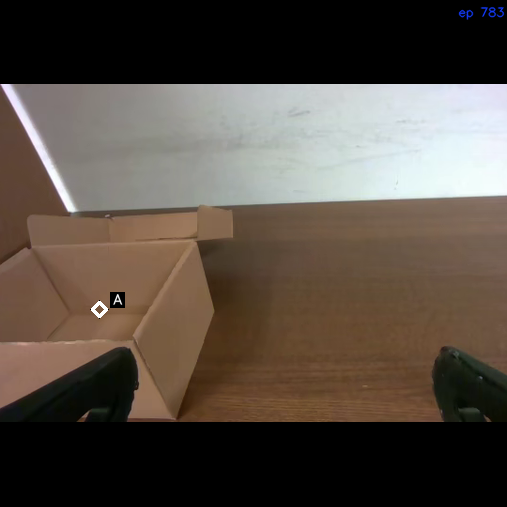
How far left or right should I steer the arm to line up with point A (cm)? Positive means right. -23.4
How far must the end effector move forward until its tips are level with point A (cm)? 23.4
